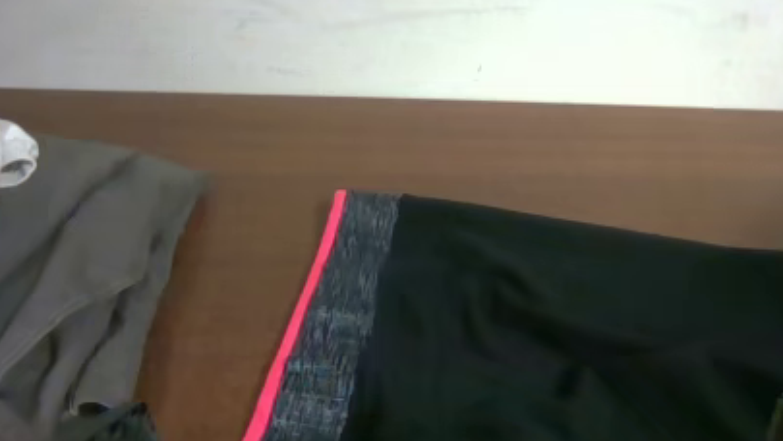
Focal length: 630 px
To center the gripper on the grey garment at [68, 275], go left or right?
Left
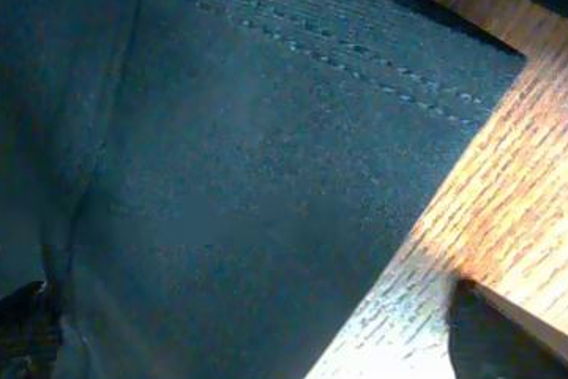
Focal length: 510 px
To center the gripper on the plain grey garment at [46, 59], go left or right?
Left
